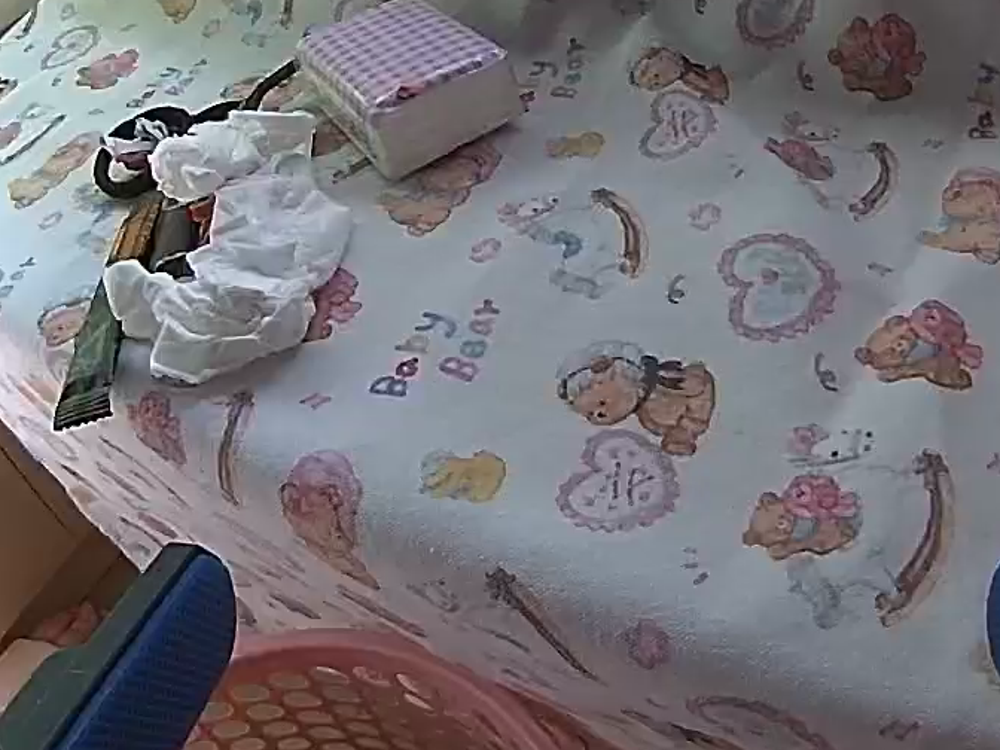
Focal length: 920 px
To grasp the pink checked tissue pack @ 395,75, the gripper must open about 5.7 centimeters.
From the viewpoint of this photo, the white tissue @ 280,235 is 24.0 centimeters away.
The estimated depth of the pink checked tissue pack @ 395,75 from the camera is 28.0 centimeters.
